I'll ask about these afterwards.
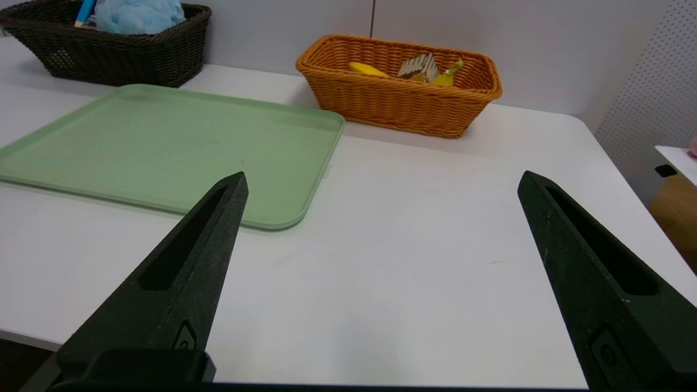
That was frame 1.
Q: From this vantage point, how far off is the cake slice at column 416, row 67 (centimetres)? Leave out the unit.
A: 55.7
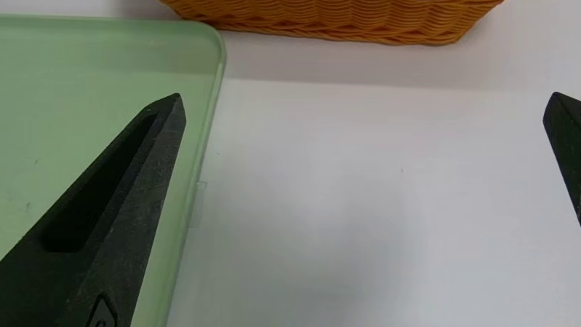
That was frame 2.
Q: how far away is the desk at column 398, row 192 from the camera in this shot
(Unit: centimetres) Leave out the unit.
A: 29.5
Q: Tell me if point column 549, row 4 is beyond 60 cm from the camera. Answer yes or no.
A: No
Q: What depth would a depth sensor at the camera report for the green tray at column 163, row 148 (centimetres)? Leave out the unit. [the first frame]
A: 45.9
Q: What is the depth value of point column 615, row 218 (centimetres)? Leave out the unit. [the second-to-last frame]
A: 41.9
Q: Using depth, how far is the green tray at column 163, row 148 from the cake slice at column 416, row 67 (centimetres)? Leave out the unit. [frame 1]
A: 38.8
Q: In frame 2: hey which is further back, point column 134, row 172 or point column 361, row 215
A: point column 361, row 215
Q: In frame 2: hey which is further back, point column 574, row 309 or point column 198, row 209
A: point column 198, row 209
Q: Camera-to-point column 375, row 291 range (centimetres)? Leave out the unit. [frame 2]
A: 26.7
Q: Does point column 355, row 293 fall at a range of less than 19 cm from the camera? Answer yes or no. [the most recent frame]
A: No
